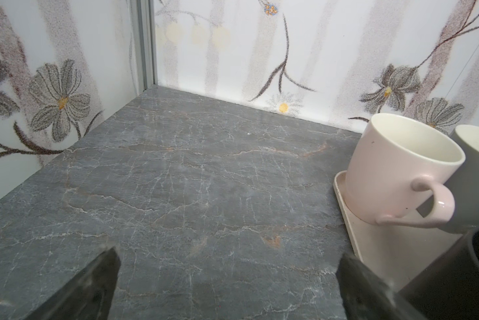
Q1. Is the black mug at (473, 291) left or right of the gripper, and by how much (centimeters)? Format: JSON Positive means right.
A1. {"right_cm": 14.2}

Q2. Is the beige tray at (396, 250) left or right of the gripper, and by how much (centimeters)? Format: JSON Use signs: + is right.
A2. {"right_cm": 17.2}

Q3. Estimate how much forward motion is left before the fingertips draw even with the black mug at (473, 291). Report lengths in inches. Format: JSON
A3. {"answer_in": 0.5}

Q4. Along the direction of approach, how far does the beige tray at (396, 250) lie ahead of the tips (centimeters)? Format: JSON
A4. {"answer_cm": 8.6}

